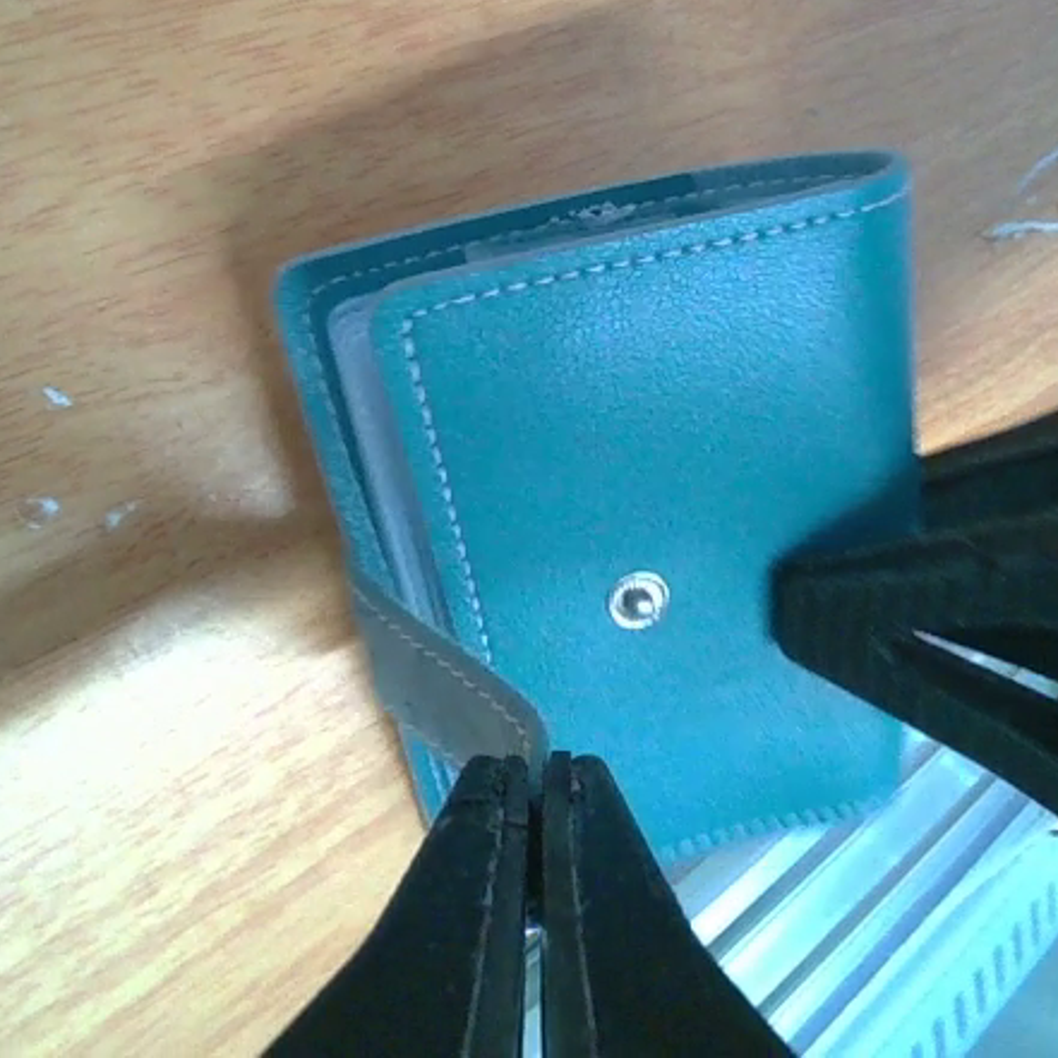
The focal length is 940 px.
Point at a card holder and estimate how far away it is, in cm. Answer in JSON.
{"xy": [593, 404], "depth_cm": 11.5}
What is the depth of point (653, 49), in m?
0.158
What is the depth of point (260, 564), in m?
0.133
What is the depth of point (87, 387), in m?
0.116
